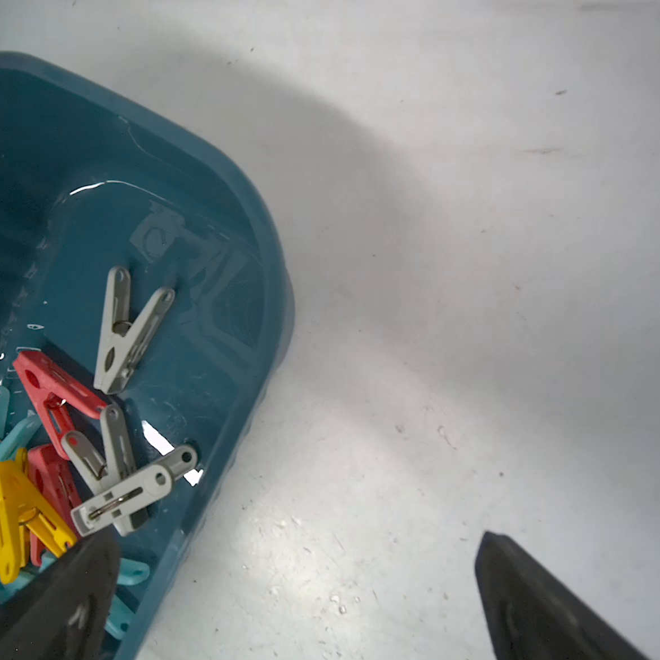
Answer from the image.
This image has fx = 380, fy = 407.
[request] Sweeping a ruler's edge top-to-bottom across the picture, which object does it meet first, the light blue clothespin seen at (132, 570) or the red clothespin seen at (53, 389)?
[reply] the red clothespin
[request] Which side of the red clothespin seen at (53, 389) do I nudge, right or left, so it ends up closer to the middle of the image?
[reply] left
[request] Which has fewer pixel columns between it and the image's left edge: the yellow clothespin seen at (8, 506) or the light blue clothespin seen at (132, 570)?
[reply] the yellow clothespin
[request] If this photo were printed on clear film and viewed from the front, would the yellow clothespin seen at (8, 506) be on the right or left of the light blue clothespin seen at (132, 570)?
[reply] left
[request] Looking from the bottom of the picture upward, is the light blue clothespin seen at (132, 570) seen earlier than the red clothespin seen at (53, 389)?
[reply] yes
